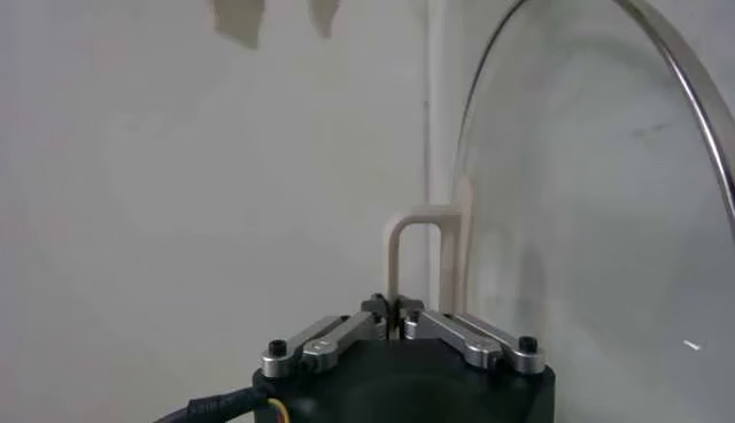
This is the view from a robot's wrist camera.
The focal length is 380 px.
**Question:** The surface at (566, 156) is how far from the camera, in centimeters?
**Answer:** 19.1 cm

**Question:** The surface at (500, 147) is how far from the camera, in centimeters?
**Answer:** 27.3 cm

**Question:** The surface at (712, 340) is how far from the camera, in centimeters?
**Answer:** 11.6 cm

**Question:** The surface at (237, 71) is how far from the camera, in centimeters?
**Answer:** 56.9 cm

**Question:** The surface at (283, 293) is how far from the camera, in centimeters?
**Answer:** 64.3 cm

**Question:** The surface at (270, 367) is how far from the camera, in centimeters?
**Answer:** 14.7 cm

